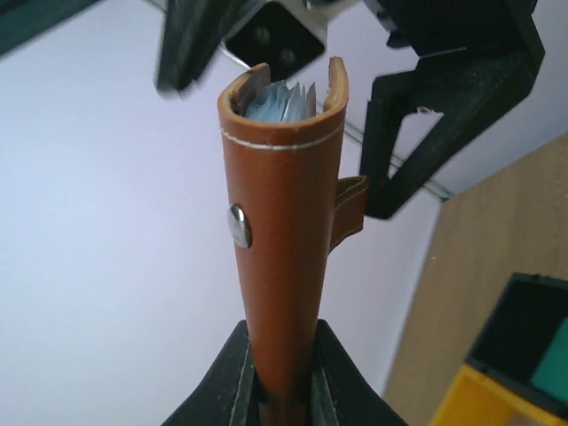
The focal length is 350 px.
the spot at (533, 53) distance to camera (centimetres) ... 12.3
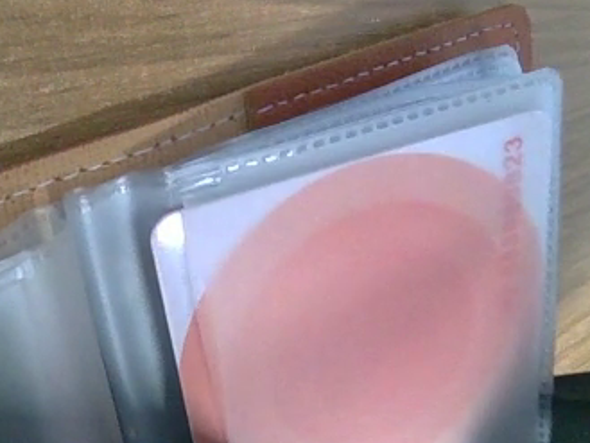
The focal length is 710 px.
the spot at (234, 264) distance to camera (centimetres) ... 8.0
